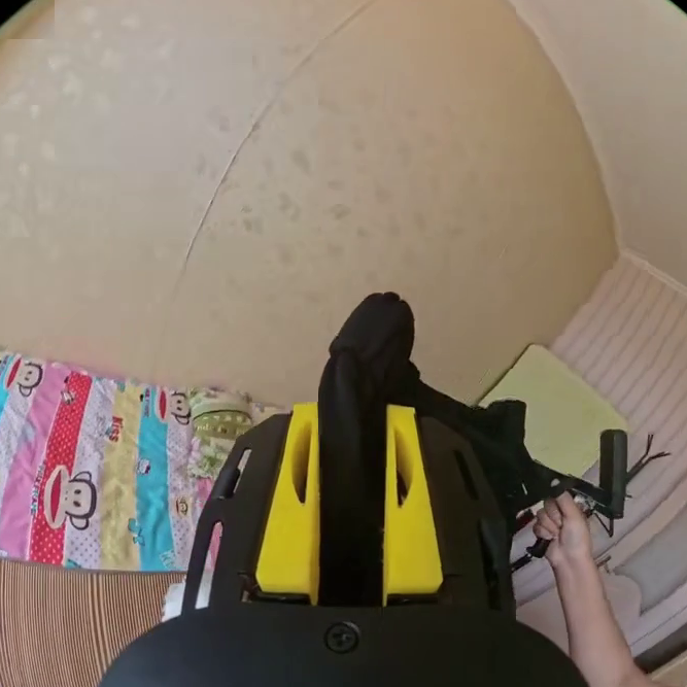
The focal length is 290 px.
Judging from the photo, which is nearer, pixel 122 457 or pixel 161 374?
pixel 122 457

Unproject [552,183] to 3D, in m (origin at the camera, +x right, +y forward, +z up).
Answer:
(1.202, 1.348, 1.033)

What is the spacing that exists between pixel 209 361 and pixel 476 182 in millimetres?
1532

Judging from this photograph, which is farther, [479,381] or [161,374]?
[479,381]

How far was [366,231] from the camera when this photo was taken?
48.67 inches

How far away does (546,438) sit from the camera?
1741 mm

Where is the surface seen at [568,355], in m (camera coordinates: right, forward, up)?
(1.918, 2.043, -0.007)

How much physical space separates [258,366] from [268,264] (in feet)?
1.627

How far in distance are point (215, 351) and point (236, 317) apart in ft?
0.624

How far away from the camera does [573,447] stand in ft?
5.162

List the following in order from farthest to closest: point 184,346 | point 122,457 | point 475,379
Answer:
1. point 475,379
2. point 184,346
3. point 122,457

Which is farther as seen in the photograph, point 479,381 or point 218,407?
point 479,381

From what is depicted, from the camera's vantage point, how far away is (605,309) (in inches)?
75.16

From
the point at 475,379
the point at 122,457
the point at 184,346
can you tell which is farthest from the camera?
the point at 475,379

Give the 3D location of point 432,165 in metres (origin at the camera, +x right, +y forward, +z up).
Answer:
(0.376, 1.160, 0.817)

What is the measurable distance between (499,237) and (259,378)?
1.497 m

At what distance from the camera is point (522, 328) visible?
1885 millimetres

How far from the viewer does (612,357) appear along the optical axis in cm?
174.8

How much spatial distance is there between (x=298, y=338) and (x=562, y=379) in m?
1.947

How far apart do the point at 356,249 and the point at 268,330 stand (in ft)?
1.744

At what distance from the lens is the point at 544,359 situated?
1972mm

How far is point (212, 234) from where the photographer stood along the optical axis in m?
1.029

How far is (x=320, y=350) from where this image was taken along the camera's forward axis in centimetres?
145.0
